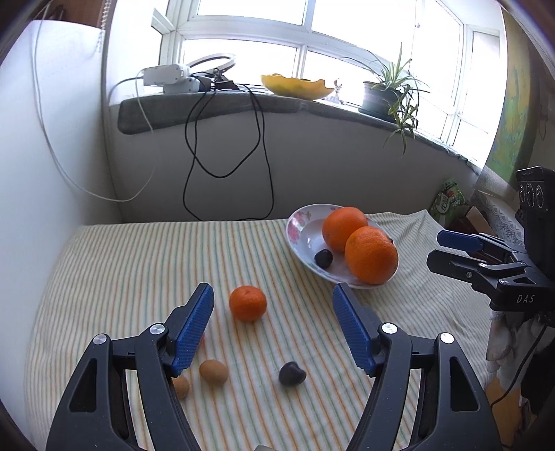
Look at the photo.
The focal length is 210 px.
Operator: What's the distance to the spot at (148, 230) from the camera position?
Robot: 299 millimeters
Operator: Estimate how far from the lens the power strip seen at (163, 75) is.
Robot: 340 millimeters
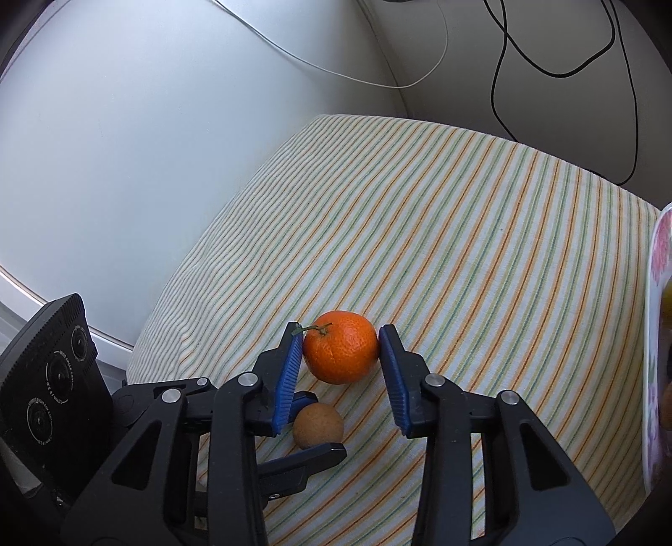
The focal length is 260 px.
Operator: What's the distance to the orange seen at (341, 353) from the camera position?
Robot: 106 millimeters
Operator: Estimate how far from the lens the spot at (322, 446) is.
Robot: 93 millimeters
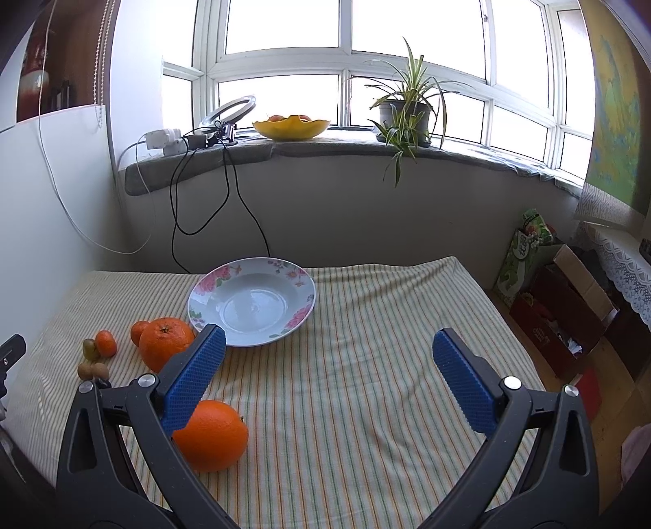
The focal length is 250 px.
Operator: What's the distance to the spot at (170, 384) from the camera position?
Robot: 62 millimeters
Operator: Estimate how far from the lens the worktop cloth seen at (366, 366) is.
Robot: 263 millimeters
